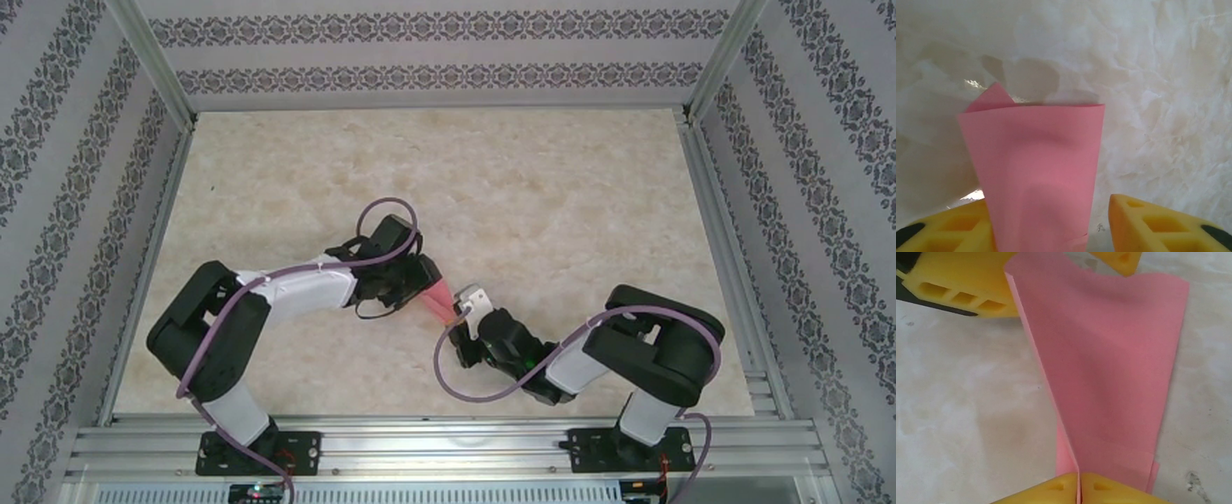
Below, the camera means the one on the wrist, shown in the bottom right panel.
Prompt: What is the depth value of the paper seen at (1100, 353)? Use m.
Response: 0.134

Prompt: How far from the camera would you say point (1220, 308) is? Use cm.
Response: 13.9

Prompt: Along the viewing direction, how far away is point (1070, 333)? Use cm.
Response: 13.4

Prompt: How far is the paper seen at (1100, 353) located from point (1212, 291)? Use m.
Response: 0.075

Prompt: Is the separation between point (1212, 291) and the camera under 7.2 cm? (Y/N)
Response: N

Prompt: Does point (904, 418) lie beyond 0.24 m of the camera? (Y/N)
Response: N

